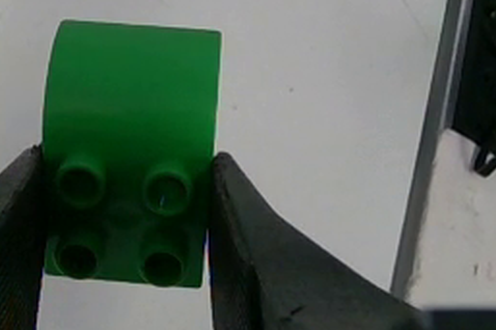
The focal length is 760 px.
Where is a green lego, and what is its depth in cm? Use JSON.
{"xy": [132, 91], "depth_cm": 13.7}
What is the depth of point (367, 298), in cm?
7.9
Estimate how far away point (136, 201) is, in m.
0.139
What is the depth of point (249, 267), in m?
0.088
